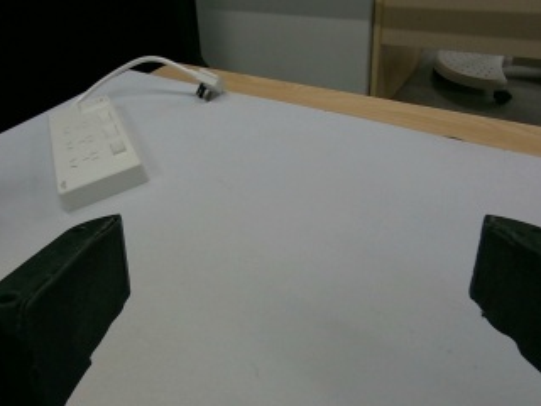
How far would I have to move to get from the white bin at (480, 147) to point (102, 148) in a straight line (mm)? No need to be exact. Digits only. not in this picture
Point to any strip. (93, 153)
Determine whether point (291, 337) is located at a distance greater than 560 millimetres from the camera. no
